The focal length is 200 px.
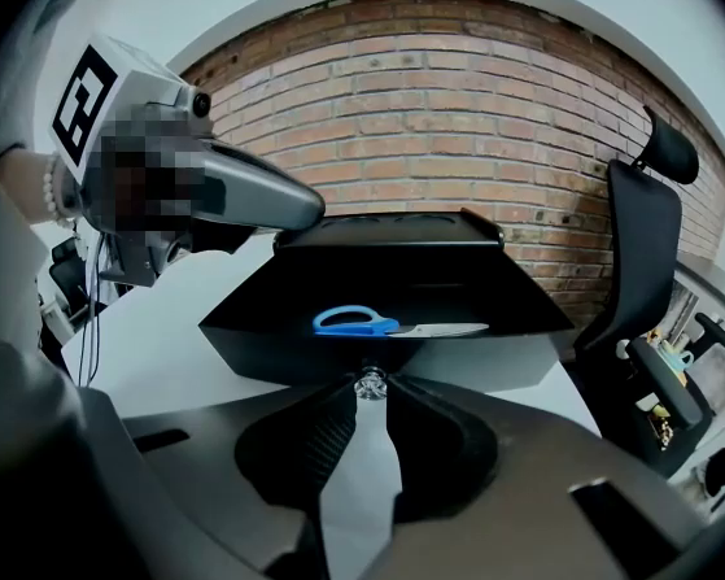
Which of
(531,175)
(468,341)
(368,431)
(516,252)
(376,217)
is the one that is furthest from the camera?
(516,252)

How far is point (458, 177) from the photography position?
0.458 m

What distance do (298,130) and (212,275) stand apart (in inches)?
18.43

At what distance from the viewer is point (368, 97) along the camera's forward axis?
38.8 cm

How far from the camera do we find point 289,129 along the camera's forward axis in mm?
463

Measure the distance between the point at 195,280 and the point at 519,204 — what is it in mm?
878

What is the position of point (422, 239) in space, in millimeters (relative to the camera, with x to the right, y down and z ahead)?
(61, -51, 190)

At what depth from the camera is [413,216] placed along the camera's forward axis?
281 mm

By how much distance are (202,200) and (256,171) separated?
0.031 metres

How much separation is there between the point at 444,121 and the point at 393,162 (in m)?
0.180

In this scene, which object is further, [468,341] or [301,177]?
[301,177]

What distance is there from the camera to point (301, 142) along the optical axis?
1.575 ft

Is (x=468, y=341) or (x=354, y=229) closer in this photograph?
(x=468, y=341)

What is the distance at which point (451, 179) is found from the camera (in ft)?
1.529

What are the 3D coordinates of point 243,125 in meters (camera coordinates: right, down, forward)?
(-0.400, -0.533, 0.467)

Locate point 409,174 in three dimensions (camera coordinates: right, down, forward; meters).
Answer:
(0.128, -0.320, 0.483)

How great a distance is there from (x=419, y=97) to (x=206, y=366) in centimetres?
69.3

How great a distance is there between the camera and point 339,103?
0.407 metres

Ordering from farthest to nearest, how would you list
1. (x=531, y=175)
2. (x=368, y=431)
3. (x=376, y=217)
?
(x=531, y=175)
(x=376, y=217)
(x=368, y=431)

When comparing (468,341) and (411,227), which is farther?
(411,227)

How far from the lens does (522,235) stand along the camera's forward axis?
0.499 metres

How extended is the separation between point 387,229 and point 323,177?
0.419 m

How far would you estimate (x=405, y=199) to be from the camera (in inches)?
20.55
